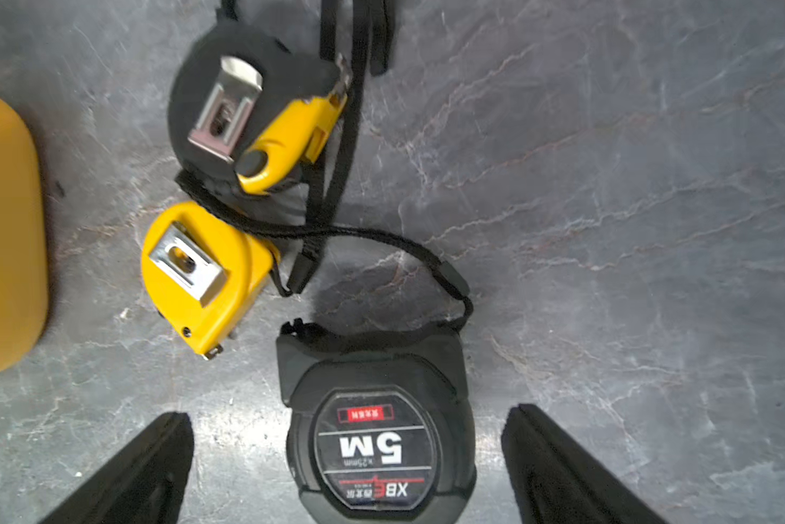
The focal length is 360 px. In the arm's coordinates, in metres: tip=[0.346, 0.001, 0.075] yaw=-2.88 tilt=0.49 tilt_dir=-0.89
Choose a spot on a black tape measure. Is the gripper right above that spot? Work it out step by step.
Black tape measure: pixel (381, 442)
Spot straight below the gripper: (368, 389)
Error right in the image ≈ 0.005 m
Error up in the image ≈ -0.017 m
Image right, in the arm's axes = (cos(yaw), sin(yaw)) = (cos(-2.88), sin(-2.88)) = (-0.966, -0.259)
Image up, in the arm's axes = (-sin(yaw), cos(yaw)) = (0.259, -0.966)
Move = error right × image right + error up × image up = 0.005 × (-0.966, -0.259) + (-0.017) × (0.259, -0.966) = (-0.009, 0.015) m
New position = tip + move = (0.346, 0.001) + (-0.009, 0.015) = (0.337, 0.016) m
Length of the move = √((-0.009)² + 0.015²) = 0.017 m
Lined up (within 0.02 m)? 0.017 < 0.02, so yes
